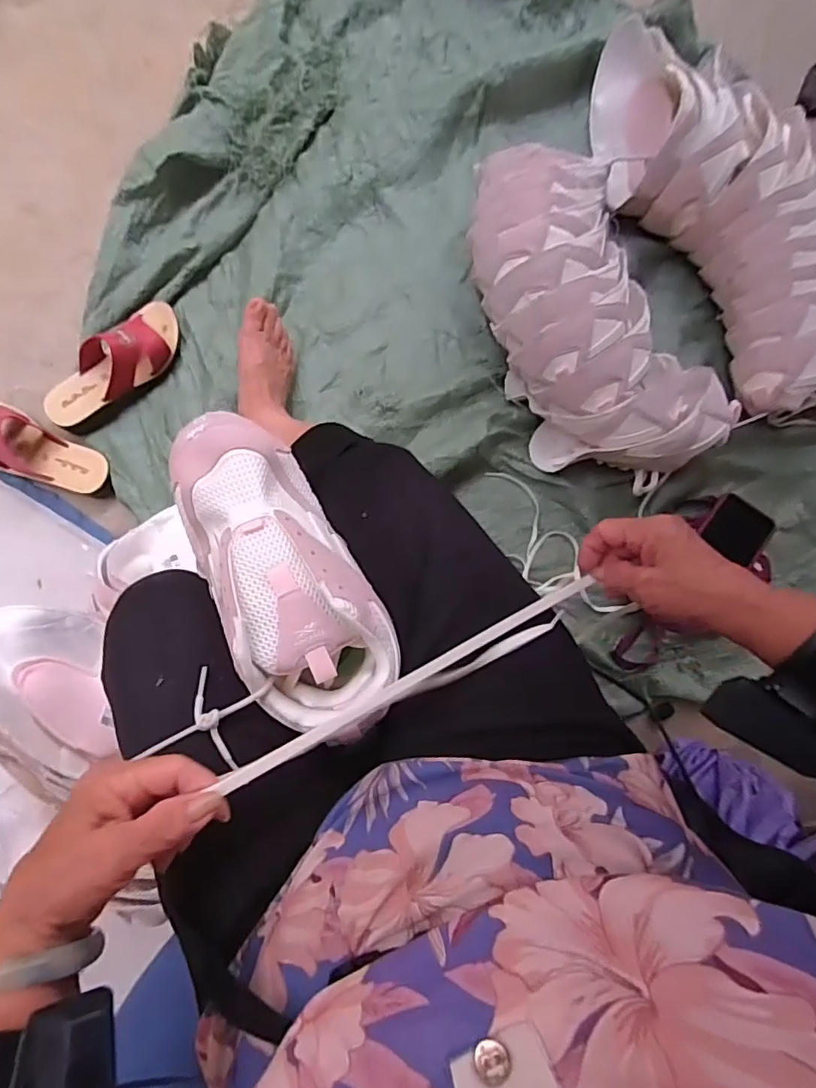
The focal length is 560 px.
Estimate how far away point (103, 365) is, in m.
0.742
